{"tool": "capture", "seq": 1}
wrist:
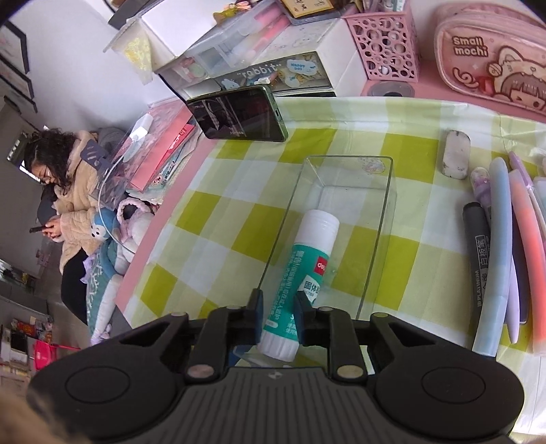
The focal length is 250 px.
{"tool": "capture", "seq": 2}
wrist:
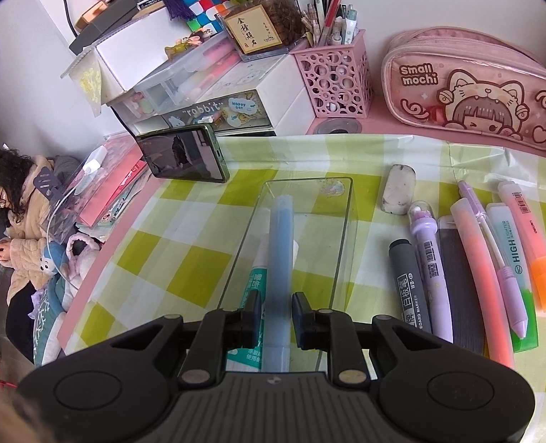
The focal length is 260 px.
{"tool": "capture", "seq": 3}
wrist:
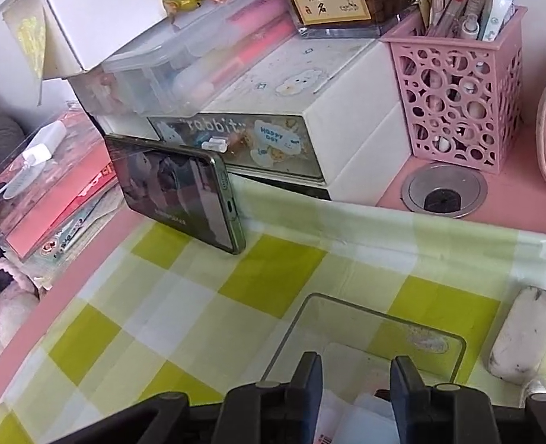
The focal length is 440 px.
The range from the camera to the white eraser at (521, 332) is 17.9 cm.
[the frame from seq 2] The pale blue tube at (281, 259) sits 14.4 cm from the camera.
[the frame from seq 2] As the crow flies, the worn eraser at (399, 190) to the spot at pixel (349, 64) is 15.0 cm.
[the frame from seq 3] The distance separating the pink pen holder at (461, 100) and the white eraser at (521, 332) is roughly 14.7 cm.
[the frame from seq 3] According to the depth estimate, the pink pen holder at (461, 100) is 25.0 cm from the camera.
